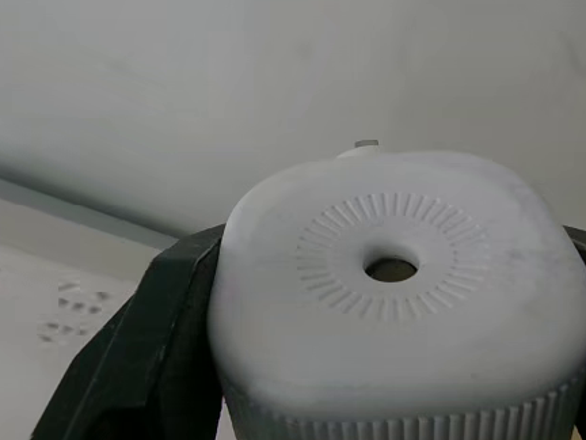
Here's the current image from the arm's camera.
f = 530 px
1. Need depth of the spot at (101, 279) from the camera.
About 8.2 inches
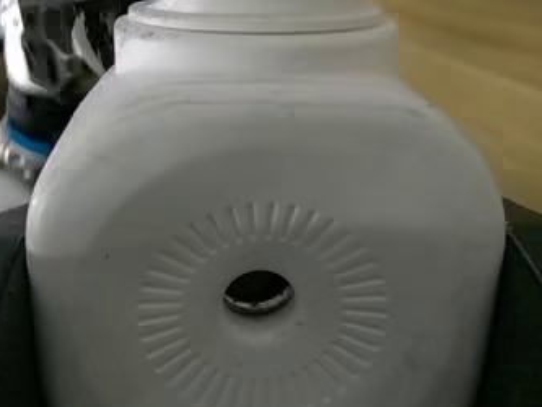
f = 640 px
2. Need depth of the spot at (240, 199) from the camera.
About 2.8 inches
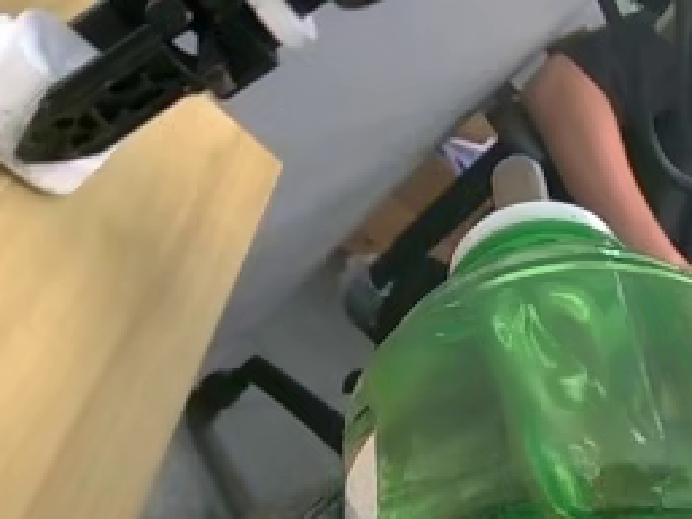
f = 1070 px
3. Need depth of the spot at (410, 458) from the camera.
About 3.3 inches
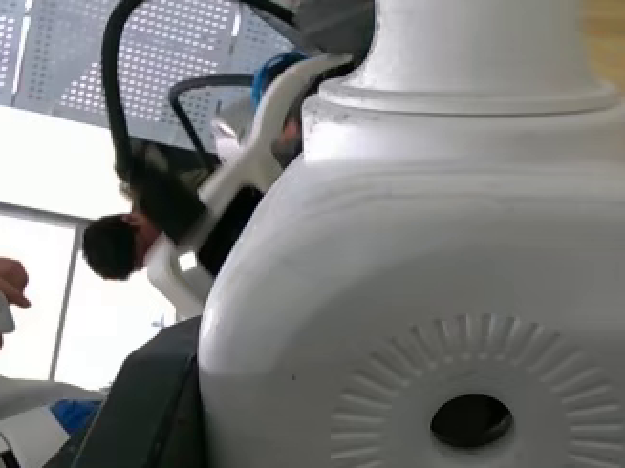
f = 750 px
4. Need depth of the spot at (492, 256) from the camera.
About 2.6 inches
